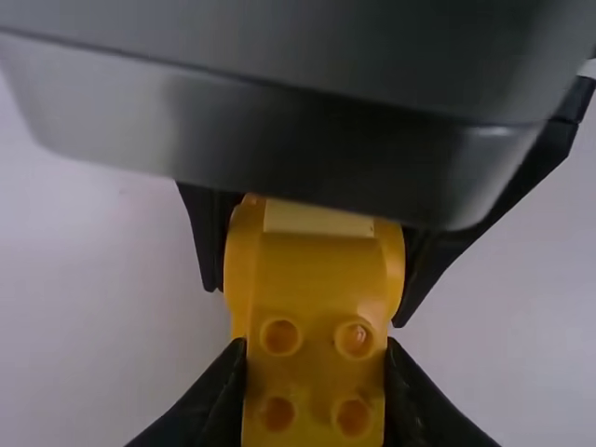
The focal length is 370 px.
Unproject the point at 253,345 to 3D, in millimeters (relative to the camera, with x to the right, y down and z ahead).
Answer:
(-12, 27, 82)

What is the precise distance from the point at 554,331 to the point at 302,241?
11.9 cm

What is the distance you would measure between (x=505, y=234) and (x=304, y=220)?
94 mm

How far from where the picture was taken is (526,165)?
84 millimetres

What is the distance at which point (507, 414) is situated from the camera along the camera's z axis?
0.464ft

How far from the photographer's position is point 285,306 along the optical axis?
0.274 ft

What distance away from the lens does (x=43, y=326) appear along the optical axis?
0.136 metres

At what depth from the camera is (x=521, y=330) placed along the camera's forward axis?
0.144 m

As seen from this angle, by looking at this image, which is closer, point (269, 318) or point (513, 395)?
point (269, 318)

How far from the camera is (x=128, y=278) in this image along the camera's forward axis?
0.139 meters

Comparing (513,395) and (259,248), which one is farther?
(513,395)

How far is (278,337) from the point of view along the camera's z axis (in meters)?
0.082

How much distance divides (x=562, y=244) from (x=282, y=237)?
12.3cm

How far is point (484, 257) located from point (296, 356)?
100 mm

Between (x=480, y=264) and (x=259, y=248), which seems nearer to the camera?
(x=259, y=248)

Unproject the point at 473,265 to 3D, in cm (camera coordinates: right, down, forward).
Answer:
(6.7, 1.6, 14.6)

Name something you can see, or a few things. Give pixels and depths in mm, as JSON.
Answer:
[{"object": "pale panel", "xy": [318, 219], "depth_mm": 101}]

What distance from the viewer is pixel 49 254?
138 mm
